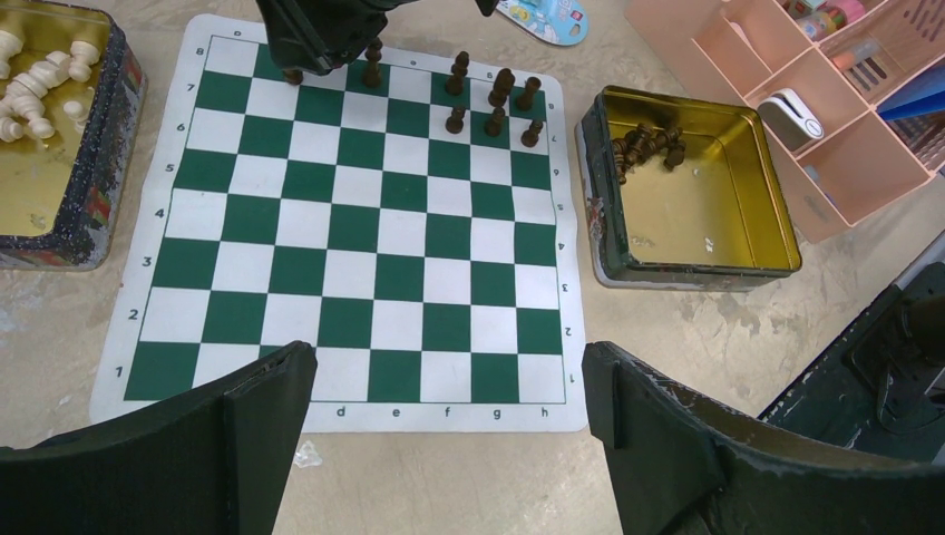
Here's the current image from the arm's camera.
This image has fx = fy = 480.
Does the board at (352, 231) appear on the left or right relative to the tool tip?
left
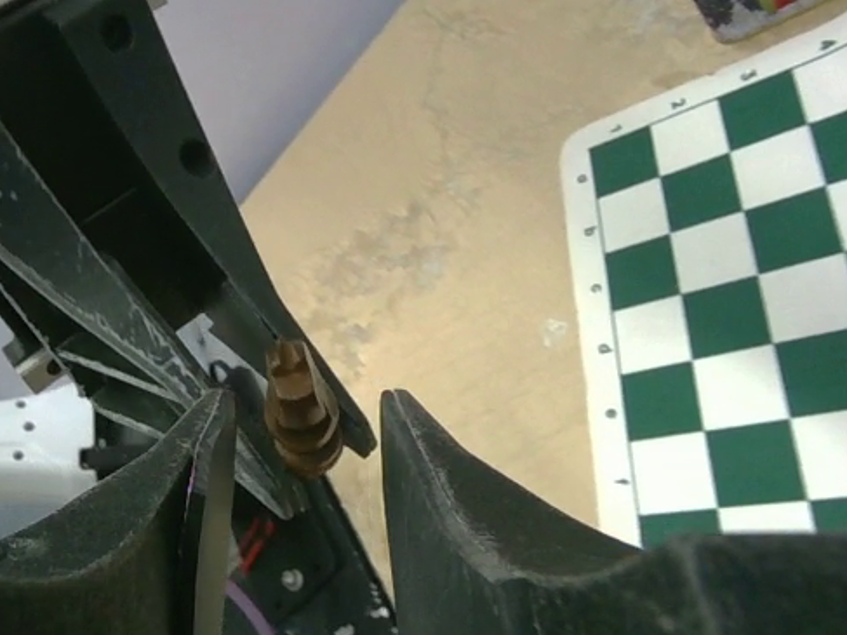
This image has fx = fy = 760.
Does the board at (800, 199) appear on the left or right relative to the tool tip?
right
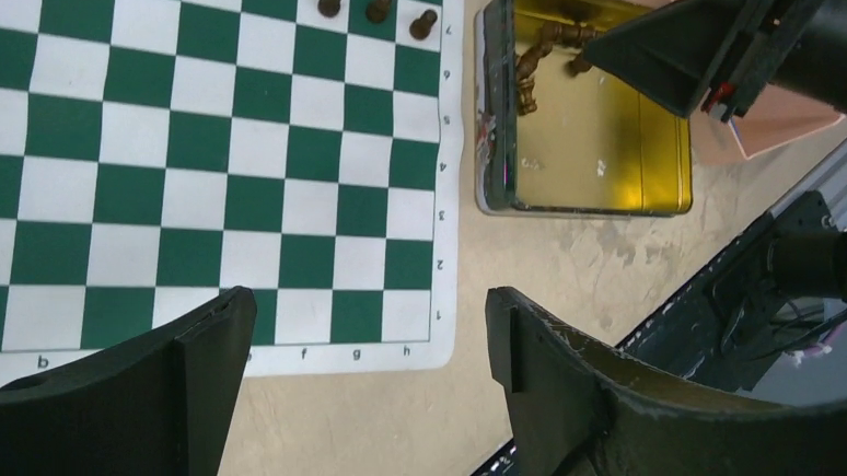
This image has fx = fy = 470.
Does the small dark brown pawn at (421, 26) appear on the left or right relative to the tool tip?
right
